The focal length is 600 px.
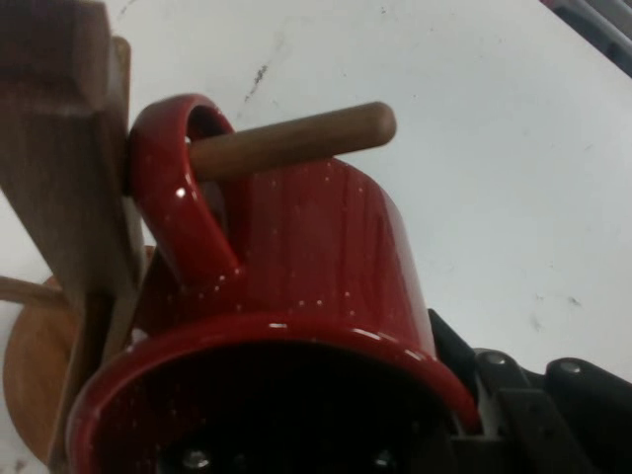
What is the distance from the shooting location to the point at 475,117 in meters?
0.520

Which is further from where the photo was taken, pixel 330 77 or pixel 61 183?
pixel 330 77

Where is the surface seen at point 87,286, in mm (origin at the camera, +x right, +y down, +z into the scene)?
(-70, 16, 184)

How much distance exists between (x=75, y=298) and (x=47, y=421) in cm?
19.5

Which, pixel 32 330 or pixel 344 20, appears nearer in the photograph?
pixel 32 330

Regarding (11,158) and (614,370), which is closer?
(11,158)

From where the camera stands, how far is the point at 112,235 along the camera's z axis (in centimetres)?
14.6

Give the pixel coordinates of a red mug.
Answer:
[295,297]

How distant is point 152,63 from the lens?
0.470 metres

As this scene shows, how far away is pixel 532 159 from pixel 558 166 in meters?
0.024

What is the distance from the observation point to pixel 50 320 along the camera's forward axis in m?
0.372

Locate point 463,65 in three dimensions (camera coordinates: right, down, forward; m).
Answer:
(0.132, -0.153, 0.539)

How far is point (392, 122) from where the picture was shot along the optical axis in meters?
0.122

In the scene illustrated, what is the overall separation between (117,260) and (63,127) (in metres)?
0.069

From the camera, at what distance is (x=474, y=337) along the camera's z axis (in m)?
0.442

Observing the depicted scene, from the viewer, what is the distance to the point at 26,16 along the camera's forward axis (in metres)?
0.094

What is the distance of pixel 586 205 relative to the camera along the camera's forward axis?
51.0 cm

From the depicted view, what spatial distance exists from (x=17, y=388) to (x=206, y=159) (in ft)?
0.959
